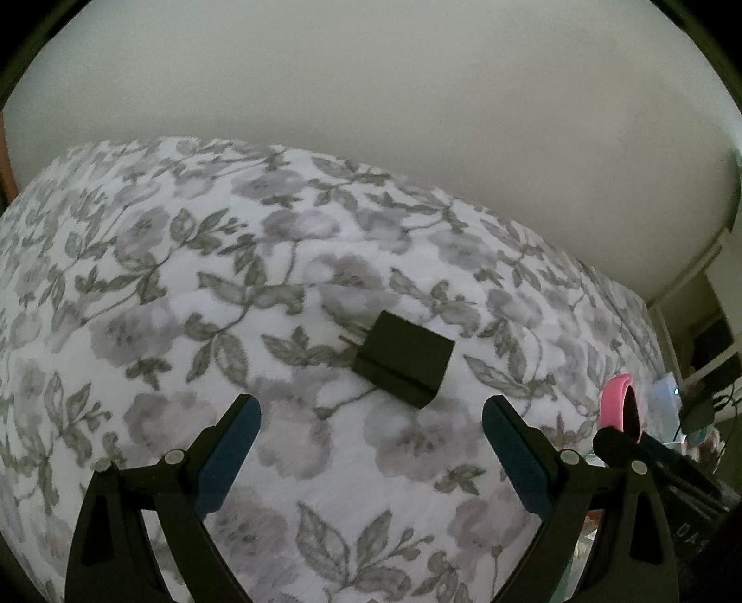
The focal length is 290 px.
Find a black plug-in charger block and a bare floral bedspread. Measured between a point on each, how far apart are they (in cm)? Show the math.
Black plug-in charger block: pixel (406, 359), depth ~ 16.3 cm
Bare floral bedspread: pixel (171, 277), depth ~ 18.1 cm
Offset across the image ~ 18.3 cm
Depth offset = 18.1 - 16.3 = 1.8 cm
Distance = sqrt(offset across the image**2 + depth offset**2) = sqrt(18.3**2 + 1.8**2) = 18.4 cm
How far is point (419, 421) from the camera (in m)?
0.172
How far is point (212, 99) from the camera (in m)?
0.269
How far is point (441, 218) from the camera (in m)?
0.291
